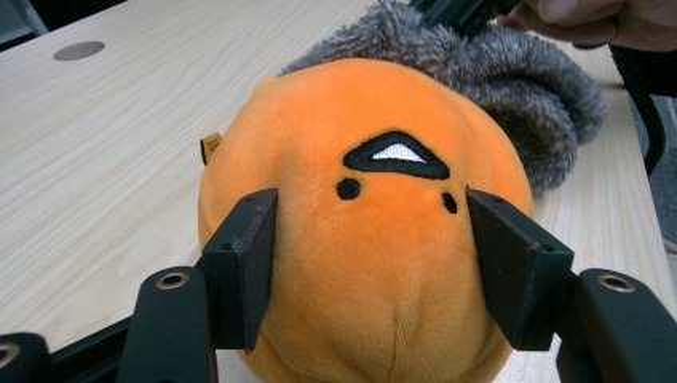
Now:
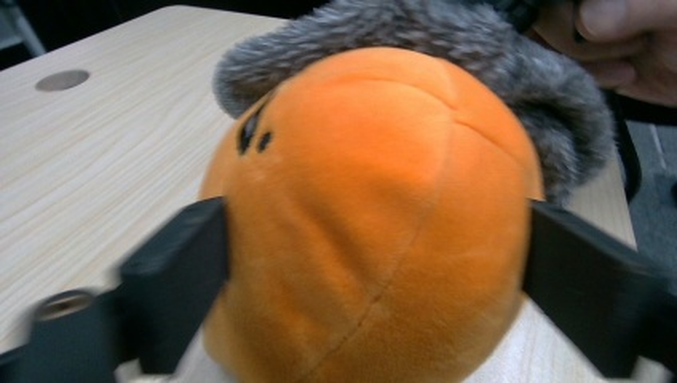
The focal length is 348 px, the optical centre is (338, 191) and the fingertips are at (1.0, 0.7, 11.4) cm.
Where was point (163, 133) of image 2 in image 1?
[180, 93]
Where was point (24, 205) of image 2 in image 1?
[53, 159]
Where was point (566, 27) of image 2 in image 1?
out of view
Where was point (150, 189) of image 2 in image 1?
[171, 141]
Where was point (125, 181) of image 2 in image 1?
[146, 135]
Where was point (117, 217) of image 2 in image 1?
[141, 167]
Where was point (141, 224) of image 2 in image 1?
[164, 172]
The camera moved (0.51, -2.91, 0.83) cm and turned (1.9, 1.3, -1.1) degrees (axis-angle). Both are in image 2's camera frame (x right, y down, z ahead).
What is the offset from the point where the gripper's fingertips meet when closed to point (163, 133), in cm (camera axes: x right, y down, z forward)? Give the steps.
Same point in image 1: (180, 93)
Lens distortion: small
With the camera's turn undone = (180, 93) rotated by (-1.9, -1.3, 1.1) degrees = (174, 101)
Shift in y = 101 − 133 = -32 px
Pixels from centre = 101 − 191 = -90 px
Depth = (focal length × move down − pixels from centre × move ahead) / shift = (348 × (-2.91) − (-90) × 0.83) / (-32) = (-1012.68 − (-74.7)) / (-32) = -937.98 / (-32) = 29.3 cm
Right of the camera ≈ -14.9 cm
Down from the camera ≈ -5.0 cm
From the fingertips = (right, down, depth) − fingertips = (-14.9, -5.0, 29.3) − (1.0, 0.7, 11.4) = (-15.9, -5.7, 17.9) cm
Between the fingers? no
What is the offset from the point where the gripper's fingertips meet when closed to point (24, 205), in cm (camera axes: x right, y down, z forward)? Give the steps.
Same point in image 1: (53, 159)
Lens distortion: small
With the camera's turn undone = (53, 159) rotated by (-1.9, -1.3, 1.1) degrees = (41, 164)
Shift in y = 164 − 205 = -41 px
Pixels from centre = 164 − 191 = -27 px
Depth = (focal length × move down − pixels from centre × move ahead) / shift = (348 × (-2.91) − (-27) × 0.83) / (-41) = (-1012.68 − (-22.41)) / (-41) = -990.27 / (-41) = 24.2 cm
Right of the camera ≈ -22.1 cm
Down from the camera ≈ 0.9 cm
From the fingertips = (right, down, depth) − fingertips = (-22.1, 0.9, 24.2) − (1.0, 0.7, 11.4) = (-23.1, 0.2, 12.8) cm
Between the fingers? no
